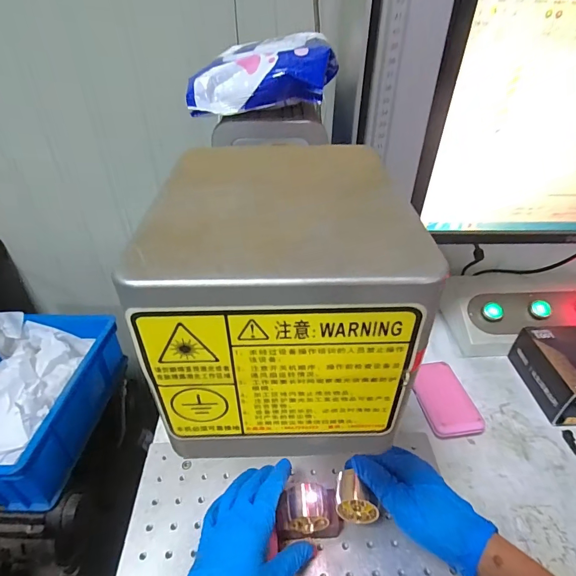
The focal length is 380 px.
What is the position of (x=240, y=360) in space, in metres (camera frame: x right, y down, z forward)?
(-0.015, 0.024, 0.122)

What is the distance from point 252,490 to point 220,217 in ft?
1.009

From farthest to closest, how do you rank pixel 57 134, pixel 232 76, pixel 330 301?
pixel 57 134, pixel 232 76, pixel 330 301

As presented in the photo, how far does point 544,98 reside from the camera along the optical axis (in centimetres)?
39.0

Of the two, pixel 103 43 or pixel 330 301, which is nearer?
pixel 330 301

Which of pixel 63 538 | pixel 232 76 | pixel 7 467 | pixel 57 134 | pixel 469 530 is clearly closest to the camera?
pixel 232 76

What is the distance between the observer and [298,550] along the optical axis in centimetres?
33.8

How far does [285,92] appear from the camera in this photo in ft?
0.824

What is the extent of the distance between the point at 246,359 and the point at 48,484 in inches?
25.14

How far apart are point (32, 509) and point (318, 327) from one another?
723mm

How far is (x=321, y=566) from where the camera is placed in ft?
1.193

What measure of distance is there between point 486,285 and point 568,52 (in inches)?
14.04

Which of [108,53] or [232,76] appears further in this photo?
[108,53]

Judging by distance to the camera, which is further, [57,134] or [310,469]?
[57,134]

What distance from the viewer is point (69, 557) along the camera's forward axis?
0.695m

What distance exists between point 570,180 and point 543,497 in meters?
0.359

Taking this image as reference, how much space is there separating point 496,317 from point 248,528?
1.510ft

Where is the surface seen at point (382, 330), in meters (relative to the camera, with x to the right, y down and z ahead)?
(0.029, 0.013, 0.116)

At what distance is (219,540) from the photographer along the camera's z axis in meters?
0.323

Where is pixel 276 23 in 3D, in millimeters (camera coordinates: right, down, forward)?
(-18, -423, 604)

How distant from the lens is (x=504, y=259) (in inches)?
32.39

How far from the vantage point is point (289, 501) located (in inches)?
14.44

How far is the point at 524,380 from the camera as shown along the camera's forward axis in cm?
53.7
